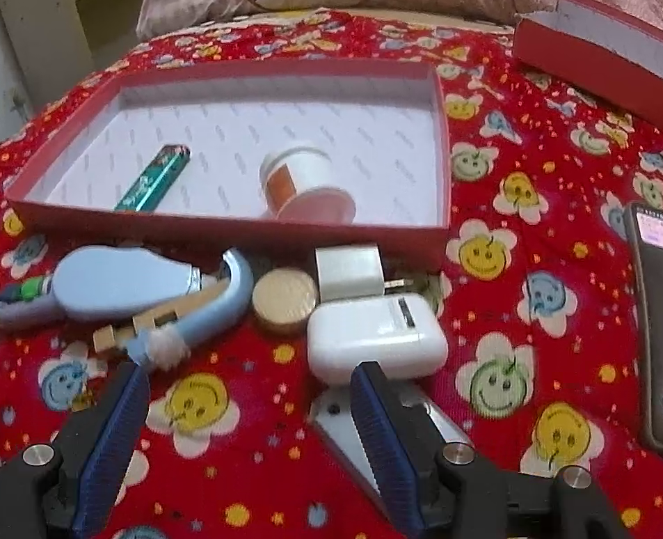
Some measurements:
Along the viewing axis, the spot at (x=472, y=112) lies beyond the spot at (x=143, y=311) by 11.3 cm.
The direct distance between the spot at (x=607, y=376) and the spot at (x=143, y=311) works out to 22.5 cm.
From the spot at (x=472, y=112) to the spot at (x=497, y=195) it is 9.6 cm.
The camera is separated from the spot at (x=439, y=106) by 26.9 cm.
